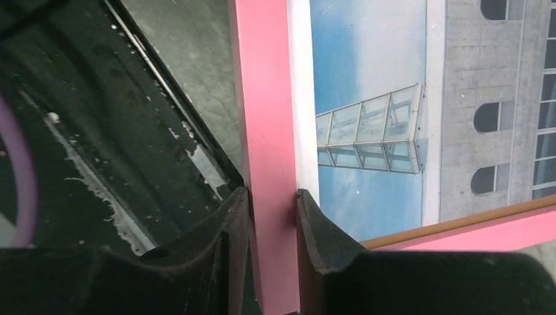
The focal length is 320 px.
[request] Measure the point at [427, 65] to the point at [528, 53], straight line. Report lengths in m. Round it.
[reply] 0.07
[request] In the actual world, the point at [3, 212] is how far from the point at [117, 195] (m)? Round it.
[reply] 0.06
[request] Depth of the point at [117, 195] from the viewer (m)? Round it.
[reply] 0.20
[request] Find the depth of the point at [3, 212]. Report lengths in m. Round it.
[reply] 0.19
